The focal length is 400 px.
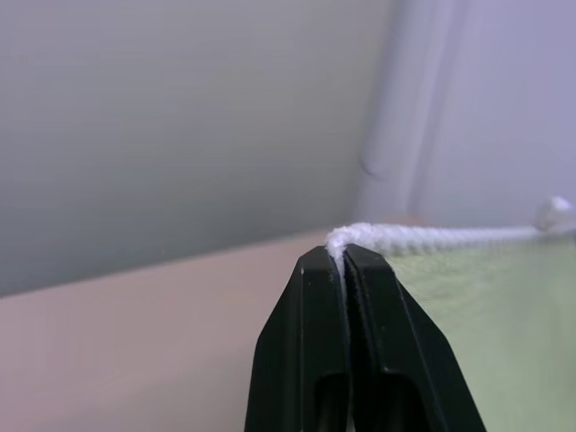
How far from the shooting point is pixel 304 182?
0.851m

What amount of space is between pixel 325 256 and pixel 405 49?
2.673ft

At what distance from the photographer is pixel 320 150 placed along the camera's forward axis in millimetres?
834

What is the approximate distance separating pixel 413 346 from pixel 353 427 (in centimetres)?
1.9

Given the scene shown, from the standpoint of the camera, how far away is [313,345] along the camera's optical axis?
0.062m

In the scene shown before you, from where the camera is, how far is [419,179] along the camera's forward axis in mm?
842

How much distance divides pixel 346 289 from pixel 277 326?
0.73 inches

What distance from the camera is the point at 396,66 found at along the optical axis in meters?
0.806

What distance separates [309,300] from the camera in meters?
0.070

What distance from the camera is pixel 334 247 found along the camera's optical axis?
95 mm

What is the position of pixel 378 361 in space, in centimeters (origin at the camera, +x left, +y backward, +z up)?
(-1.4, -6.0, -2.2)

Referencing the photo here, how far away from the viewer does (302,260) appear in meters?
0.083

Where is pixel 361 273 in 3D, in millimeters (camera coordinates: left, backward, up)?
(-14, -76, -11)

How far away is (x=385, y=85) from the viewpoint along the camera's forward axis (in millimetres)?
824

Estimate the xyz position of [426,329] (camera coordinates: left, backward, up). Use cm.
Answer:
(-2.3, -6.6, -1.9)
